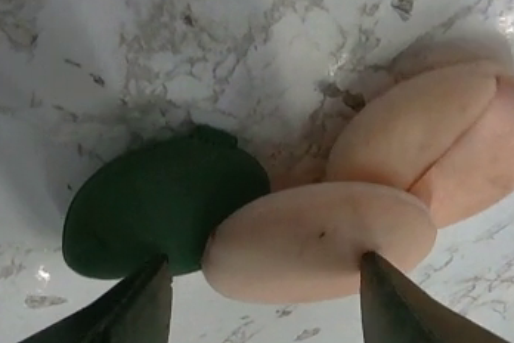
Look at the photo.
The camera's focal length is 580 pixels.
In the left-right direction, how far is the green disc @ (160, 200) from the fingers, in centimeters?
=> left: 2.3 cm
